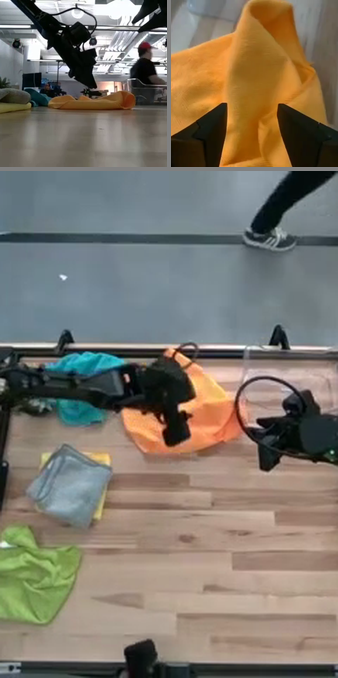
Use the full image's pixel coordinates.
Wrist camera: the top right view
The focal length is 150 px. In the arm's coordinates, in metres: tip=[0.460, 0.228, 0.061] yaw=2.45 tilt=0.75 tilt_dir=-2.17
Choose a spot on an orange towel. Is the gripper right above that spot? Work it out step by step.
Orange towel: pixel (254, 83)
Spot straight below the gripper: (255, 120)
Offset right in the image ≈ 0.001 m
Offset up in the image ≈ 0.036 m
Image right, in the arm's axes = (cos(yaw), sin(yaw)) = (cos(2.45), sin(2.45)) = (-0.770, 0.638)
Image up, in the arm's axes = (-sin(yaw), cos(yaw)) = (-0.638, -0.770)
Move = offset right * image right + offset up * image up = 0.001 * (-0.770, 0.638) + 0.036 * (-0.638, -0.770) = (-0.024, -0.027) m
Goal = tip + move = (0.460, 0.228) + (-0.024, -0.027) = (0.436, 0.201) m
Distance to move = sqrt((-0.024)^2 + (-0.027)^2) = 0.036 m
Lined up (within 0.02 m)? 0.036 >= 0.02, so no
